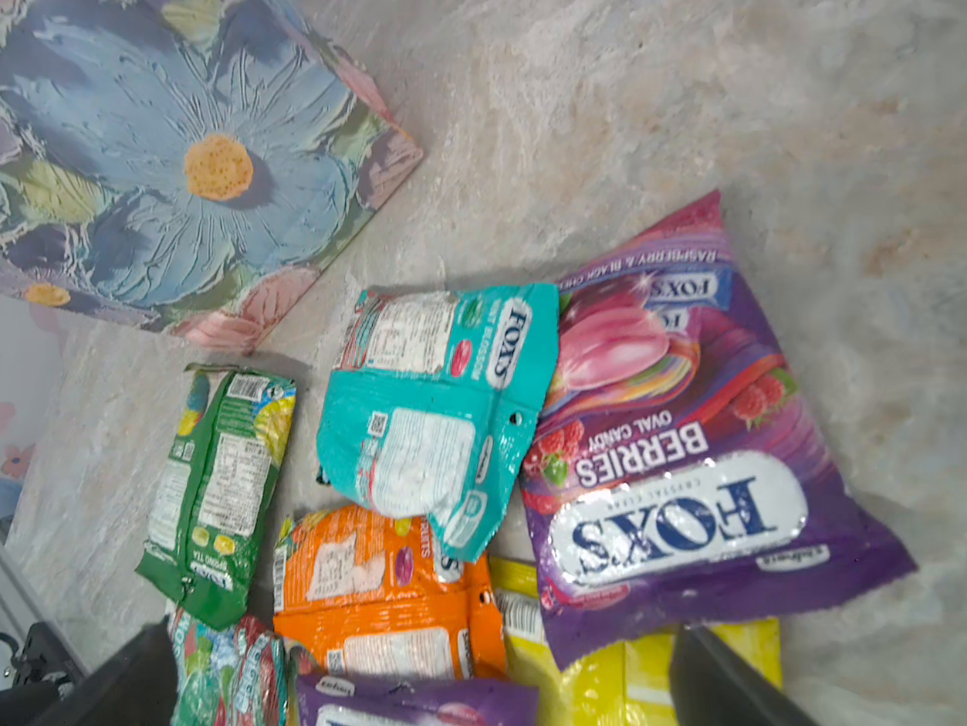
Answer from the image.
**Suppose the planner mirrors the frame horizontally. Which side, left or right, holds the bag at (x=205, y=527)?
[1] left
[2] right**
2

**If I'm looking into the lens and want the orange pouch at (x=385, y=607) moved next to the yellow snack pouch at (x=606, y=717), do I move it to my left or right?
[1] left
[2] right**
1

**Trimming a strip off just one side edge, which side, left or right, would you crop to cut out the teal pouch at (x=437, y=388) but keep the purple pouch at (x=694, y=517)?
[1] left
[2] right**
1

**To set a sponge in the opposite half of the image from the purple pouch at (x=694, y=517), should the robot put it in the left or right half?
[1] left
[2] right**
1

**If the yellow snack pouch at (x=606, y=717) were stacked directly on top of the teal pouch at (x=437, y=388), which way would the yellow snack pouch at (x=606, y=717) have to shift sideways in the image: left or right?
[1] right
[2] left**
2

